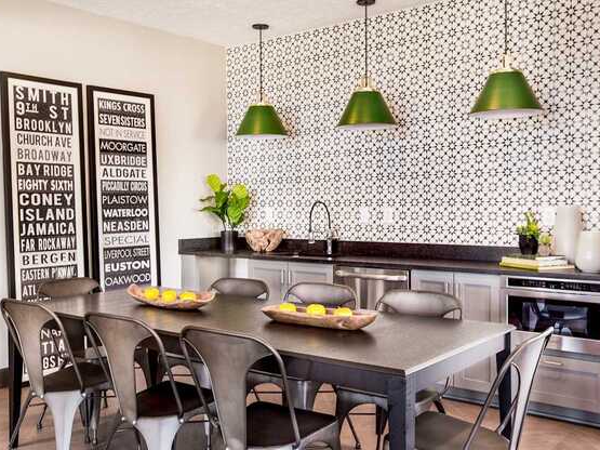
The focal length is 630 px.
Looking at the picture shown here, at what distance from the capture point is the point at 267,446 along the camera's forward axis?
2.37 meters

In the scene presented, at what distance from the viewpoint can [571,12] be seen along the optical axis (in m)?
4.31

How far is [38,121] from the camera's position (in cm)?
487

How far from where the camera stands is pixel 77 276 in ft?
16.9

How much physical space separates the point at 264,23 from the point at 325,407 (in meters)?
3.32

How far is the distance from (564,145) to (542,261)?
904 millimetres

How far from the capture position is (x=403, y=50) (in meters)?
5.18

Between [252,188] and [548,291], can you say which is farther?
[252,188]

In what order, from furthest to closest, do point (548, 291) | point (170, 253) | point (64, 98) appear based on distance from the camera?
point (170, 253), point (64, 98), point (548, 291)

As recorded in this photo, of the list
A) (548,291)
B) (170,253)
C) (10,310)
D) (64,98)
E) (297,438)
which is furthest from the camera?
(170,253)

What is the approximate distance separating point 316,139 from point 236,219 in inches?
44.5

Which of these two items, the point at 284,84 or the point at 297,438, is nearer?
the point at 297,438

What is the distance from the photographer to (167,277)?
595cm

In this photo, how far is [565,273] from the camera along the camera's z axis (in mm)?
3840

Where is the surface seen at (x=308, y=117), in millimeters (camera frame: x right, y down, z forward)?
(80, -993, 5839)

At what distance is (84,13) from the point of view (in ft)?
17.1

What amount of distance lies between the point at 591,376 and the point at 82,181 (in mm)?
4008

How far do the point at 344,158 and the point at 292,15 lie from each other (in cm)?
129

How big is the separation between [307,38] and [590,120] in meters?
2.65

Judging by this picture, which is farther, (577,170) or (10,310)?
(577,170)

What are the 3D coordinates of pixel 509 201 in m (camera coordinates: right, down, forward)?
(1.54, -0.17, 4.64)

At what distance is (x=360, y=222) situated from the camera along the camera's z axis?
18.1 feet

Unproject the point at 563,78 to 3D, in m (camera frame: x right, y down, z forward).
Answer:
(1.82, -1.01, 4.35)
